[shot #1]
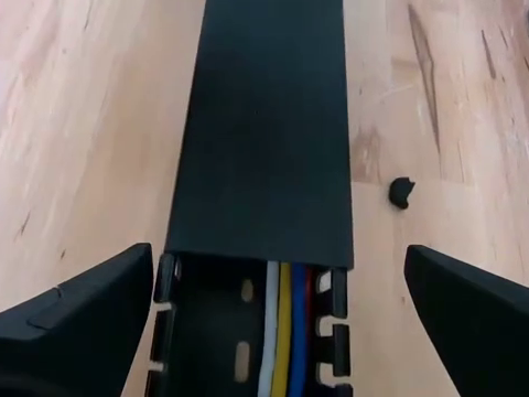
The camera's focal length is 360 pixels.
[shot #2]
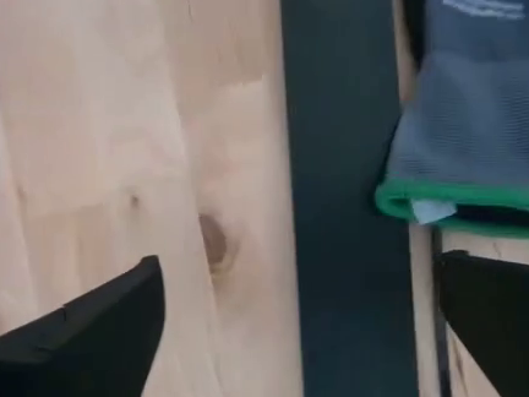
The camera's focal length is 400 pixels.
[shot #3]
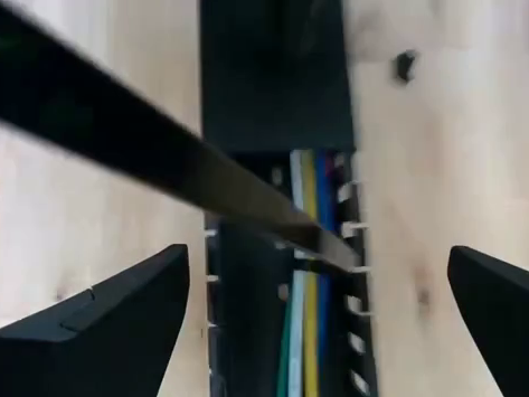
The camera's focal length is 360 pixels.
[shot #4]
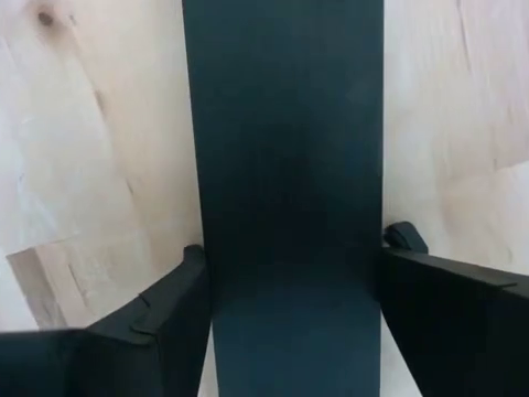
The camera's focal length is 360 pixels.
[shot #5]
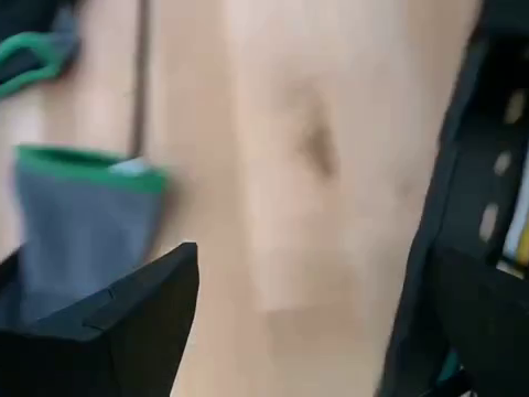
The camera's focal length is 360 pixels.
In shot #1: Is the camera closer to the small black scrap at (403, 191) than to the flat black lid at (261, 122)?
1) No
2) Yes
1
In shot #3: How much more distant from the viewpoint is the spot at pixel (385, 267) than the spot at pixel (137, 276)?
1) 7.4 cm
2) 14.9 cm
1
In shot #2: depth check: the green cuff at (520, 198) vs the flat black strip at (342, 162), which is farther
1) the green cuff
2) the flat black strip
2
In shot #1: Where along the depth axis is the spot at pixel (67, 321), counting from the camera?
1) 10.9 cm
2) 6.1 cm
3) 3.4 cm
2
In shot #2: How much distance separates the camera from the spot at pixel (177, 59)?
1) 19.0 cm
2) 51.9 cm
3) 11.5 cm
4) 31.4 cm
1
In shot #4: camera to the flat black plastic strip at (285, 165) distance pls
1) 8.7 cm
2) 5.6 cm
1
